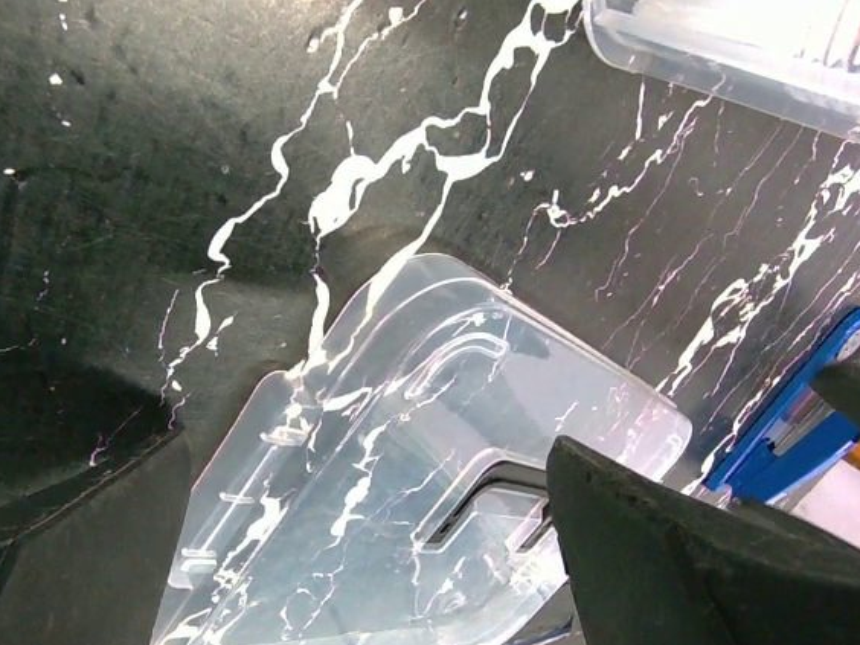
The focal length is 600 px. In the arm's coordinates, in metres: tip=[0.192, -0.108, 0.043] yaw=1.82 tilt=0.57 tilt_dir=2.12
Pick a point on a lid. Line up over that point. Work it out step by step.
Lid: pixel (369, 537)
Going straight down, the gripper lands at: (315, 379)
Gap right in the picture ~ 0.017 m
Gap up in the picture ~ -0.091 m
Picture right, in the arm's axes = (cos(yaw), sin(yaw)) = (cos(1.82), sin(1.82)) = (-0.247, 0.969)
Picture up, in the arm's axes = (-sin(yaw), cos(yaw)) = (-0.969, -0.247)
Move = gap right * picture right + gap up * picture up = 0.017 * (-0.247, 0.969) + (-0.091) * (-0.969, -0.247) = (0.084, 0.039) m
Target = tip + move = (0.192, -0.108) + (0.084, 0.039) = (0.276, -0.069) m
Length of the move = sqrt(0.084**2 + 0.039**2) = 0.093 m
Lined up to begin with (within 0.02 m)? 0.093 >= 0.02, so no
